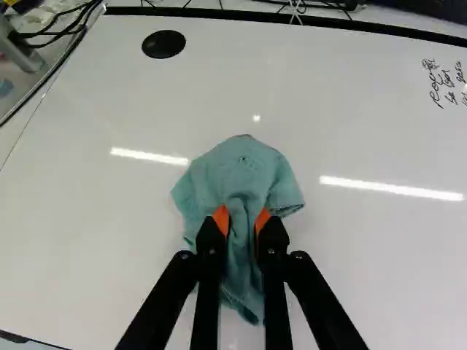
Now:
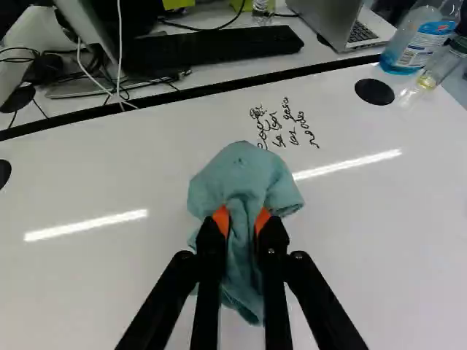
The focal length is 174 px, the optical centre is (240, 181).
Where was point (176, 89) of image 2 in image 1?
[349, 18]
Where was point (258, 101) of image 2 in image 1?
[432, 55]
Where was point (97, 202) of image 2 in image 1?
[271, 90]
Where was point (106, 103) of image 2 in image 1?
[282, 11]
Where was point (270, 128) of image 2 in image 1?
[442, 83]
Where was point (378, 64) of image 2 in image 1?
out of view
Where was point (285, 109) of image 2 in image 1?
[458, 72]
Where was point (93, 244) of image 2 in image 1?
[268, 122]
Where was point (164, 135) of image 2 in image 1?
[336, 55]
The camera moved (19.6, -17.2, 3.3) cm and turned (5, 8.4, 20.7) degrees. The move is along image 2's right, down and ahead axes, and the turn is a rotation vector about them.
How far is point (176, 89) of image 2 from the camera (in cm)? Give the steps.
Same point in image 1: (349, 18)
Lens distortion: too large to triangulate
Estimated depth ≈ 39.9 cm
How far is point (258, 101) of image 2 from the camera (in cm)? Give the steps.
Same point in image 1: (432, 55)
Lens distortion: too large to triangulate
Estimated depth ≈ 39.0 cm
